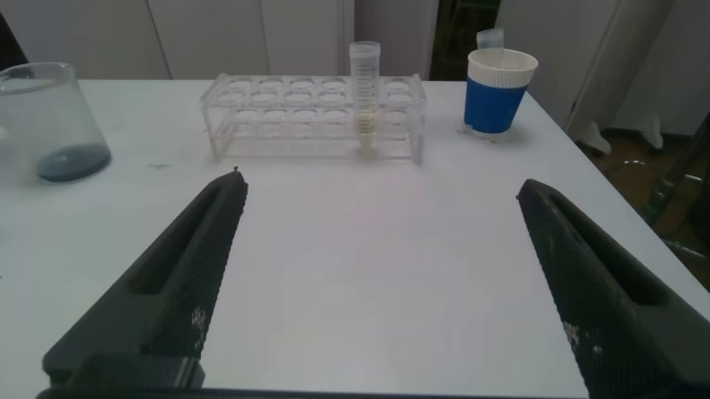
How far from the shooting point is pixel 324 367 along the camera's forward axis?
235mm

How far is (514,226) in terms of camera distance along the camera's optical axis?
33.2 centimetres

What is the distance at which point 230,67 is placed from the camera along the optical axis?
137.0 centimetres

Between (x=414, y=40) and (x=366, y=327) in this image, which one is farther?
(x=414, y=40)

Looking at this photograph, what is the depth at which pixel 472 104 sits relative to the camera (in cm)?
44.1

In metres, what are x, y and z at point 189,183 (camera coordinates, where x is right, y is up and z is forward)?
(-0.175, 0.022, 0.386)

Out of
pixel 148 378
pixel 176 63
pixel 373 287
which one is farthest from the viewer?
pixel 176 63

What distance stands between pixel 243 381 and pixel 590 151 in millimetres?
1957

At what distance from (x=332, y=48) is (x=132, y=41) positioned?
2.551ft

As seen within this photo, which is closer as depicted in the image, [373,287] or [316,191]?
[373,287]

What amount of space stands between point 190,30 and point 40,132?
1.135 metres

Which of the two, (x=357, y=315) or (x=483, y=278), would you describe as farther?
(x=483, y=278)

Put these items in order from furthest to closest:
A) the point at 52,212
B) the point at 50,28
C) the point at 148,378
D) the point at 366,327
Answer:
the point at 50,28, the point at 52,212, the point at 366,327, the point at 148,378

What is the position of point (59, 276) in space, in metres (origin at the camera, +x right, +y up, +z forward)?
(-0.240, -0.059, 0.292)

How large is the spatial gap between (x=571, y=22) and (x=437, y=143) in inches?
51.41

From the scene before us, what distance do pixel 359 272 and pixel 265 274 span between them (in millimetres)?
77

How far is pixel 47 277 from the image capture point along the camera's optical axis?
0.954ft

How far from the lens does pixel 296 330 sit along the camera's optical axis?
0.836 feet

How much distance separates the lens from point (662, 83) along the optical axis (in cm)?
165.7

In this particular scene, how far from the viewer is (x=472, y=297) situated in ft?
0.901

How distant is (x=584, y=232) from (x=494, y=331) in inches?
7.16

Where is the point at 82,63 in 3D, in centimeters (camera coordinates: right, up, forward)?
(-93.9, 48.9, 124.1)

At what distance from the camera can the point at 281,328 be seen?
256 mm
